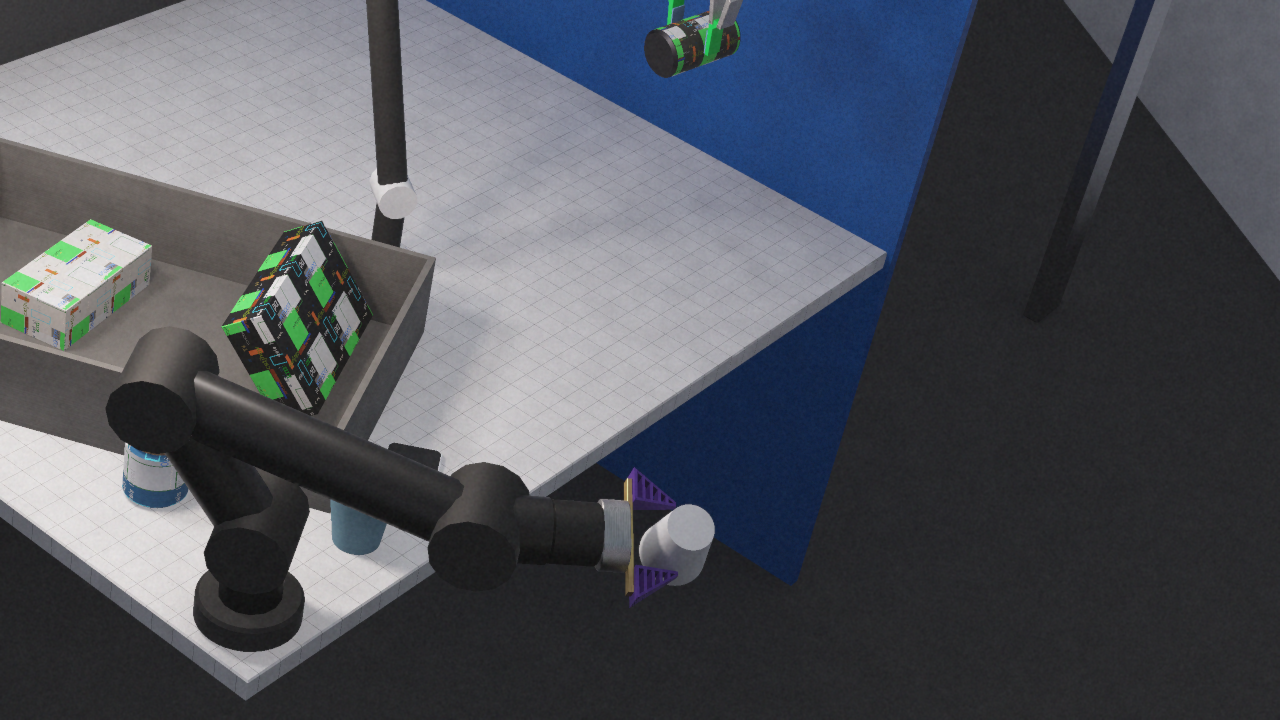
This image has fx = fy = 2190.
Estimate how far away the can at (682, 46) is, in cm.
299.4
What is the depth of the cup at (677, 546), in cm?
234.0
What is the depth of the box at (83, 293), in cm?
278.1
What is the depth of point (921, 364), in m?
4.284
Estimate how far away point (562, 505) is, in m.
2.245
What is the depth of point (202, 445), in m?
2.247
